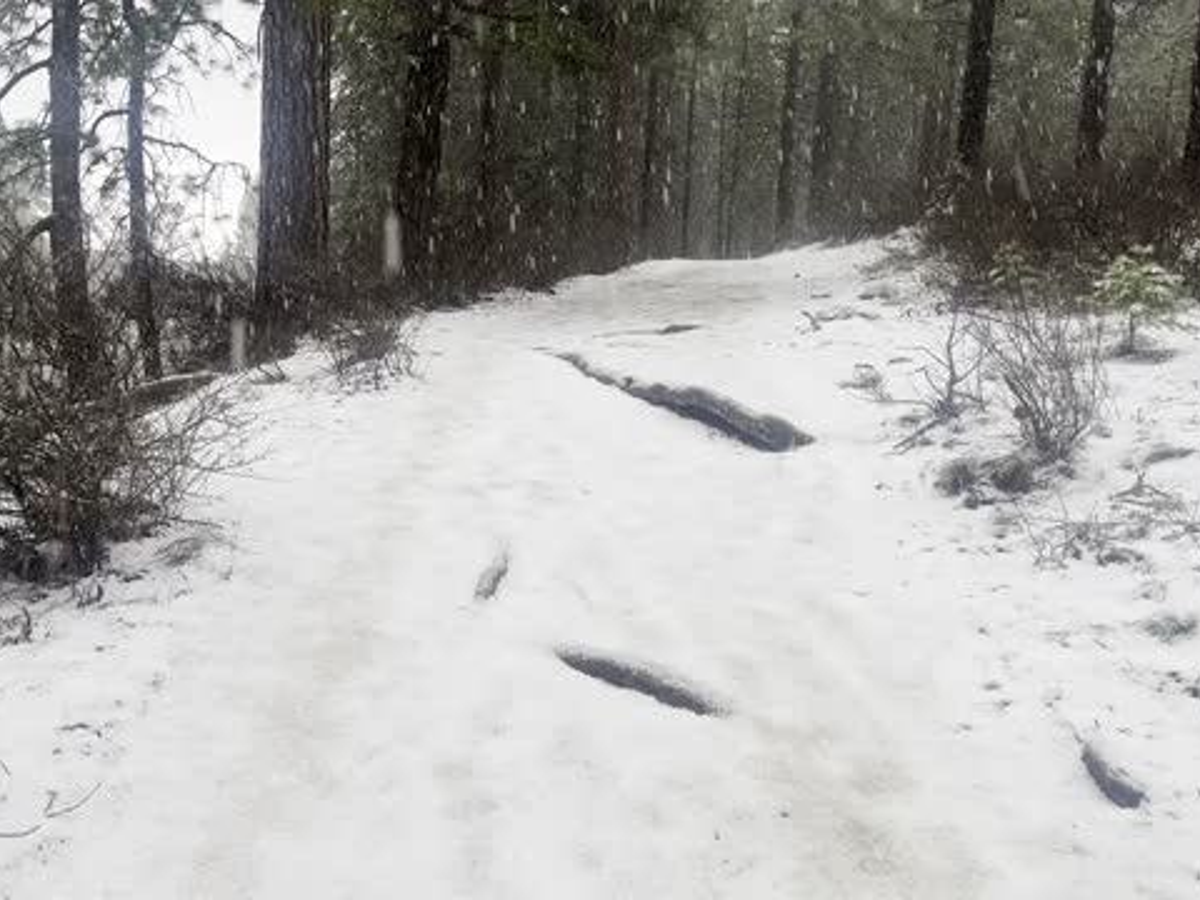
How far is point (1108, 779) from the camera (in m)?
2.87
